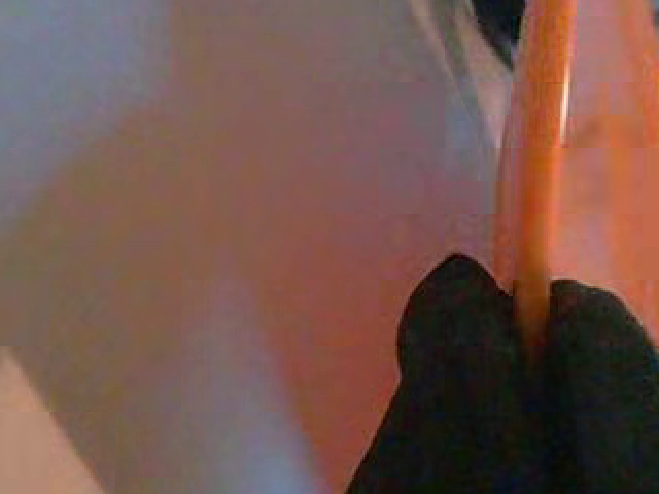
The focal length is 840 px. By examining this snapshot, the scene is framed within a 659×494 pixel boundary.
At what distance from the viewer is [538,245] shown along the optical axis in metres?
0.088

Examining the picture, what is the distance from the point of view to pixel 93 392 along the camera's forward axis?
118 mm

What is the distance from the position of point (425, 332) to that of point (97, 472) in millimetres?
56

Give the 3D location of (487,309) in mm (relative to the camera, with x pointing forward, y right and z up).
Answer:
(81, 16, -6)

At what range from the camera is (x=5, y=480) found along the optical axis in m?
0.106

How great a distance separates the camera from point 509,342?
7.7cm

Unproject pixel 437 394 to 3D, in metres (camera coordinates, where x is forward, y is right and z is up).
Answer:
(0.071, 0.009, -0.013)

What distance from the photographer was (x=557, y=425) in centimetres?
7.2

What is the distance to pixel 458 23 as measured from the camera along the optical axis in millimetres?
350

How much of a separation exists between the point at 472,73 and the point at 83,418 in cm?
26.4

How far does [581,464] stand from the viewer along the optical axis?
0.214 feet

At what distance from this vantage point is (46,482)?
0.359 feet

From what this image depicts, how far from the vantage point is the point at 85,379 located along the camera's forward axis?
0.385 ft

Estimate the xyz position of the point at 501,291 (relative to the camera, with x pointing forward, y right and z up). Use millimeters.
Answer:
(88, 19, -5)
